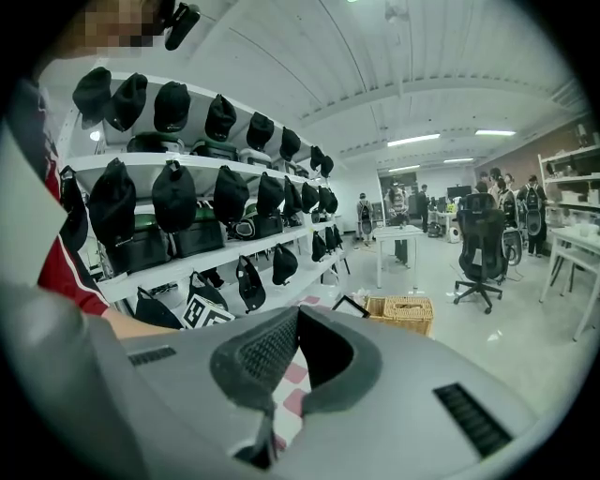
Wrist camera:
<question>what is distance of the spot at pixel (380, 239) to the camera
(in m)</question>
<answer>1.675</answer>
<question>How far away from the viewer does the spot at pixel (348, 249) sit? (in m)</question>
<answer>3.781</answer>
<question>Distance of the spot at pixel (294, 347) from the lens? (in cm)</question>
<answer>9.1</answer>
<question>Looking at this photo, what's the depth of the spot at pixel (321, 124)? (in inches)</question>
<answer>87.3</answer>
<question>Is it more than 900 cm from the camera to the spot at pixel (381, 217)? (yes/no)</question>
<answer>no</answer>
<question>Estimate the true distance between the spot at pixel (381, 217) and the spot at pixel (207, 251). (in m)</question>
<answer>4.482</answer>
